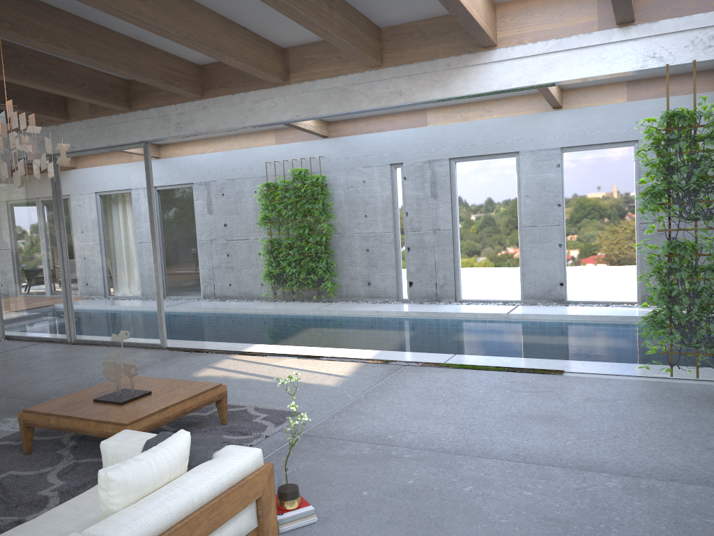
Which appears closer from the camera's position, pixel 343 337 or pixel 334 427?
pixel 334 427

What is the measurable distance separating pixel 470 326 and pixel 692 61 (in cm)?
468

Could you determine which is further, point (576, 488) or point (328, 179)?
point (328, 179)

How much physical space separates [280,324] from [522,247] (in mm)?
4141

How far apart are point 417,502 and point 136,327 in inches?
238

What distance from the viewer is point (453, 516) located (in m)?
3.32

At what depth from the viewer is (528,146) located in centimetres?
992

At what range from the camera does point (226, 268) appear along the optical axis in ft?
42.3

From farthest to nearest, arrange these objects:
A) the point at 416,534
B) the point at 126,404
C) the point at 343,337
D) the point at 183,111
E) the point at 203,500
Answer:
the point at 343,337, the point at 183,111, the point at 126,404, the point at 416,534, the point at 203,500

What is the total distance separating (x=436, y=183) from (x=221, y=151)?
15.6ft

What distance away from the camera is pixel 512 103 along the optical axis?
1006 centimetres

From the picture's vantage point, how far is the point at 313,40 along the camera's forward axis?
6.59 m

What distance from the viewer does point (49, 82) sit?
22.5 ft

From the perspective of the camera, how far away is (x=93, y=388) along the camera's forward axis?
5068 mm

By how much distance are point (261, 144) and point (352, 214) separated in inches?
98.1

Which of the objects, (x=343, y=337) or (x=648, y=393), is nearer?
(x=648, y=393)

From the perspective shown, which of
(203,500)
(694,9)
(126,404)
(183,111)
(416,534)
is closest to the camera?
(203,500)

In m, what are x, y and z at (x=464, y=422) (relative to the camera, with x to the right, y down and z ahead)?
(0.83, 1.19, 4.77)

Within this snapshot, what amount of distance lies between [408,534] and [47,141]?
3.24 metres

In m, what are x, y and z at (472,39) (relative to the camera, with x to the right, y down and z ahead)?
(1.10, -2.18, 5.90)

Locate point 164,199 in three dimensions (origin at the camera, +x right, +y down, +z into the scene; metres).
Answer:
(-4.21, -1.49, 13.55)

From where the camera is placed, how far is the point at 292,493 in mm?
3335

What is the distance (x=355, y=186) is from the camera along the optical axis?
11.4 m
